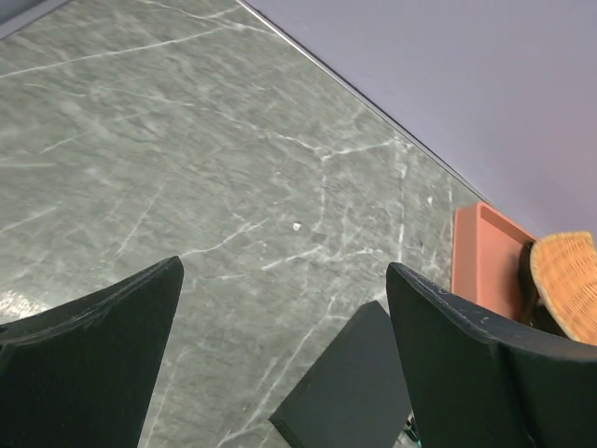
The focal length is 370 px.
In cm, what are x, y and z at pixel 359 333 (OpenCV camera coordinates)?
(6.1, 10.6, 35.9)

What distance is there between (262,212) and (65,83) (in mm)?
222

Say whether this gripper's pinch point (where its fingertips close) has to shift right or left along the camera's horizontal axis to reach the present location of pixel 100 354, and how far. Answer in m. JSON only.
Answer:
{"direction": "left", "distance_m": 0.043}

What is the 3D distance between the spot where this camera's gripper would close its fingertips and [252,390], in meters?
0.207

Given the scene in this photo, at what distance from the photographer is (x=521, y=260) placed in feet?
1.793

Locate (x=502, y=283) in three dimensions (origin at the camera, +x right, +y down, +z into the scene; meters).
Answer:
(0.302, 0.084, 0.534)

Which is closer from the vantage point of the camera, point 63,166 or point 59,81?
point 63,166

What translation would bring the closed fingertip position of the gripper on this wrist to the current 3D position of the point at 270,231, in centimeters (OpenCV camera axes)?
(-2.3, -1.3, 23.6)

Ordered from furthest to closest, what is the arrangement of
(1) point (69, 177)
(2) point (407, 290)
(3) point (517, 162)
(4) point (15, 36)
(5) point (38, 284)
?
(3) point (517, 162), (4) point (15, 36), (1) point (69, 177), (5) point (38, 284), (2) point (407, 290)

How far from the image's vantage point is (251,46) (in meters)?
0.490

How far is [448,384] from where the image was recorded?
0.290 feet

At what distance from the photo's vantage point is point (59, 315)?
0.291ft

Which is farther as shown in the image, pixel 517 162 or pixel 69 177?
pixel 517 162

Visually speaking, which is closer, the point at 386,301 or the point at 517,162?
the point at 386,301

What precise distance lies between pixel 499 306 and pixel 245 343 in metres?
0.375

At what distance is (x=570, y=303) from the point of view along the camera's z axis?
1.741 ft

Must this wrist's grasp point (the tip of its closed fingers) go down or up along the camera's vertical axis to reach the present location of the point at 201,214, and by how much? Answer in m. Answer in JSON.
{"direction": "up", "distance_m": 0.029}

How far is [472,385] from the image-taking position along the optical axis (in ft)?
0.250

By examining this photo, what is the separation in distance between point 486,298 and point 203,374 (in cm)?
39.4

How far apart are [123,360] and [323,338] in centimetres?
28.5

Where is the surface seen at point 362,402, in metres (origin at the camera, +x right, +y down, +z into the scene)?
(0.059, 0.160, 0.330)

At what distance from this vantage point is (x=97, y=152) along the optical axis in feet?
1.072

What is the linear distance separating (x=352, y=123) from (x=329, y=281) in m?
0.251

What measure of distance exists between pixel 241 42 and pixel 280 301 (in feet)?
1.131

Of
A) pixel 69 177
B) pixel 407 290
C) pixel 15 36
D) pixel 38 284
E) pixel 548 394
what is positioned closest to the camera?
pixel 548 394

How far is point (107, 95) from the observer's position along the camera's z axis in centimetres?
35.5

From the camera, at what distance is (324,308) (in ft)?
1.251
